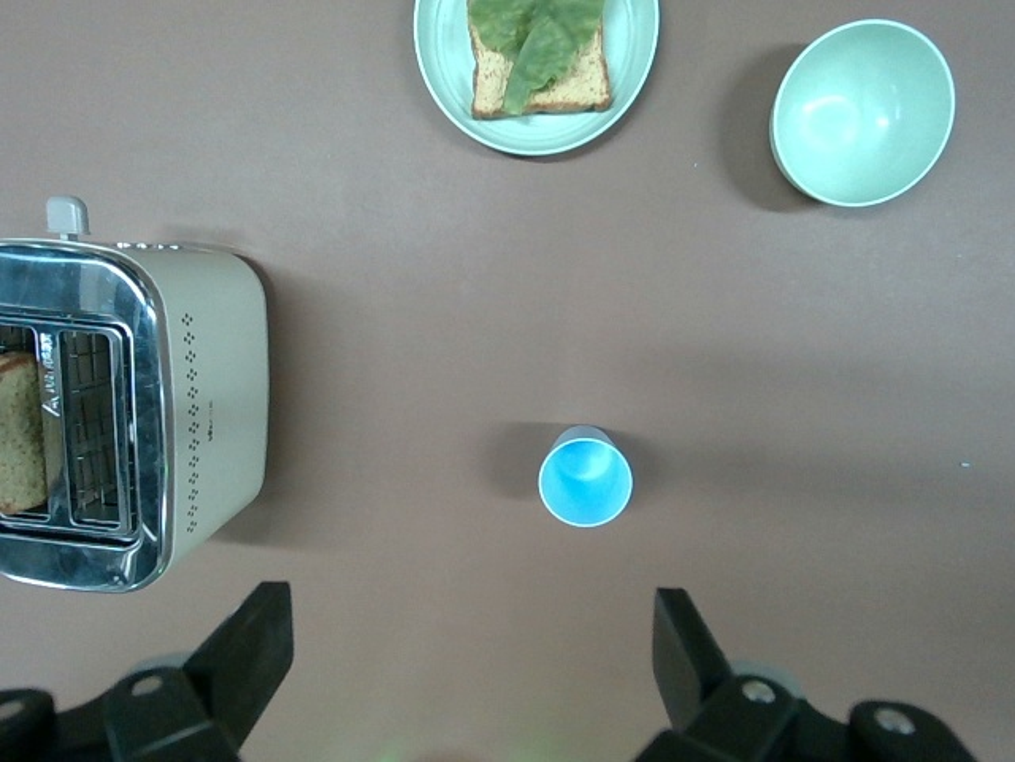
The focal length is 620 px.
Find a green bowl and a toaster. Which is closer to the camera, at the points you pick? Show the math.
Green bowl: pixel (865, 102), depth ≈ 50.1 cm
Toaster: pixel (146, 334), depth ≈ 40.5 cm
Depths: 40.5 < 50.1
Closer to the camera: toaster
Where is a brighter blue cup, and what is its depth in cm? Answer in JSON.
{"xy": [587, 483], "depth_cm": 58.2}
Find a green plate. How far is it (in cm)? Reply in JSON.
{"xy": [441, 46], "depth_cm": 51.3}
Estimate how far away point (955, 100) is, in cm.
51.0
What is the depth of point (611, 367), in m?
0.571
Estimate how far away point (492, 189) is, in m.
0.544
